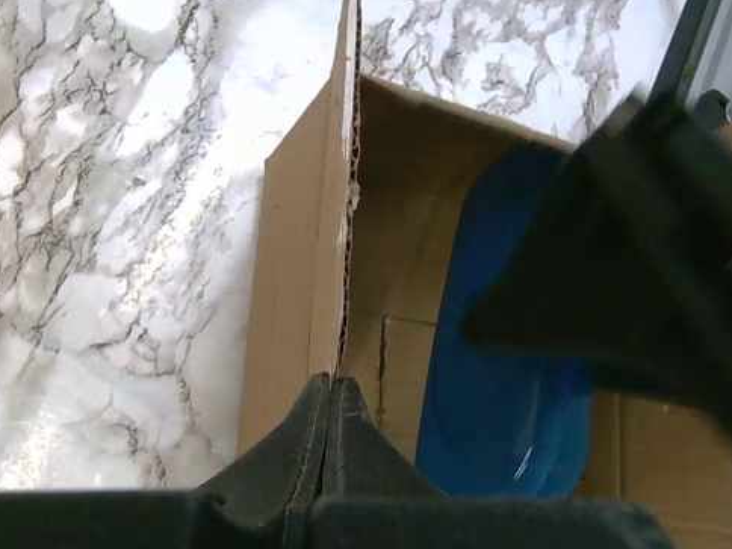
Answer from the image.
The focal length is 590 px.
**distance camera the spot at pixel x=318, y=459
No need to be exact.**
4 inches

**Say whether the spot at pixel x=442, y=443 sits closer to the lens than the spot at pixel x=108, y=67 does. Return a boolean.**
True

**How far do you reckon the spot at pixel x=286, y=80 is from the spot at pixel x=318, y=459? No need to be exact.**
13 inches

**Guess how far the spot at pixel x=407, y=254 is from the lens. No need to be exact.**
13 inches

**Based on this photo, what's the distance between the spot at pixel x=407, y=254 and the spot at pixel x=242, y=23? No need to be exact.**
7 inches

